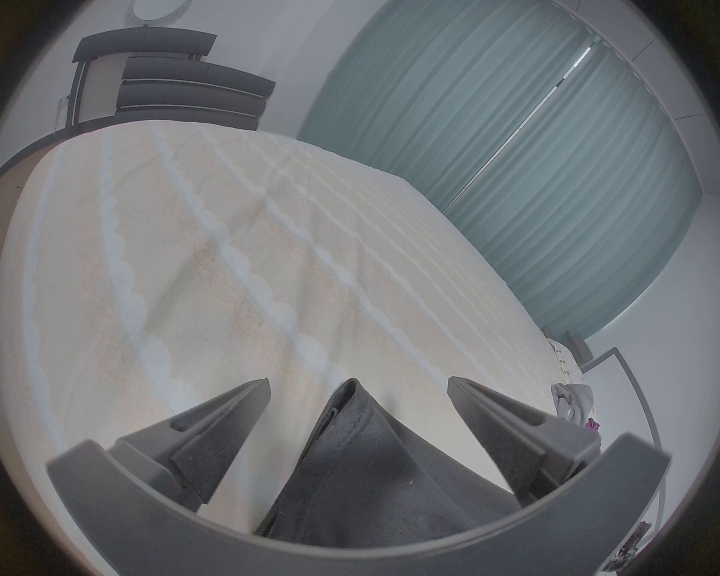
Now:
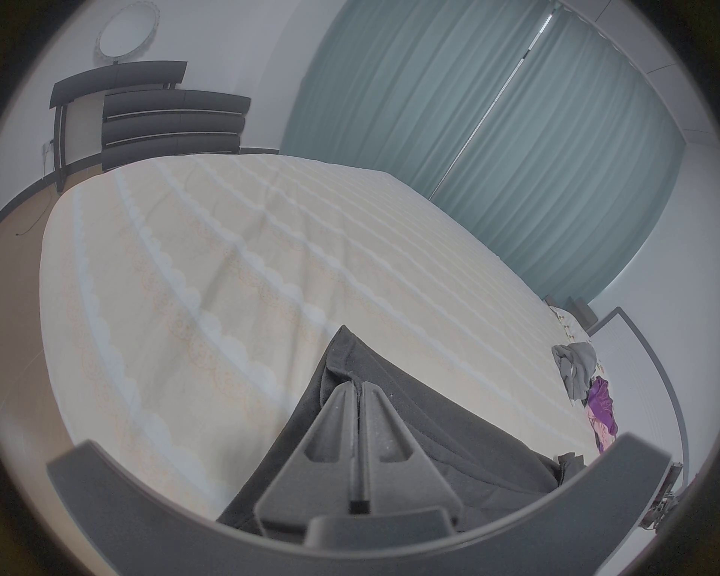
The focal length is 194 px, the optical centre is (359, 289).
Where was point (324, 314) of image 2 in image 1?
[326, 354]
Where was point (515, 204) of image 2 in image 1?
[528, 231]
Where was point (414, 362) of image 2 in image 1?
[431, 419]
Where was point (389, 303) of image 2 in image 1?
[408, 337]
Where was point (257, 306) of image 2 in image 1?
[228, 335]
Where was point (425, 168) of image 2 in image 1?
[442, 180]
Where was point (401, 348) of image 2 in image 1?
[419, 401]
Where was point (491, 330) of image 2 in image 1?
[504, 370]
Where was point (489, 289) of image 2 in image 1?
[501, 320]
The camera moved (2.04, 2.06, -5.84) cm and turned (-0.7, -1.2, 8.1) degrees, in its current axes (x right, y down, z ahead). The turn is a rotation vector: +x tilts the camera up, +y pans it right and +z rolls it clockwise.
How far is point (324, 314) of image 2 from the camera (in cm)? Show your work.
In image 1: (326, 354)
Lens distortion: small
Without the rotation = (326, 354) rotated by (0.7, 1.2, -8.1) degrees = (340, 355)
Shift in y = 355 − 314 = 41 px
Pixels from centre = 355 − 289 = 66 px
Depth = (focal length × move down − pixels from centre × move ahead) / shift = (194 × 2.06 − 66 × (-5.84)) / 41 = (399.64 − (-385.44)) / 41 = 785.08 / 41 = 19.1 cm
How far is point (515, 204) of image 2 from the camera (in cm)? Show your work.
In image 1: (528, 231)
Lens distortion: too large to triangulate
Depth by eye ≈ 108.5 cm
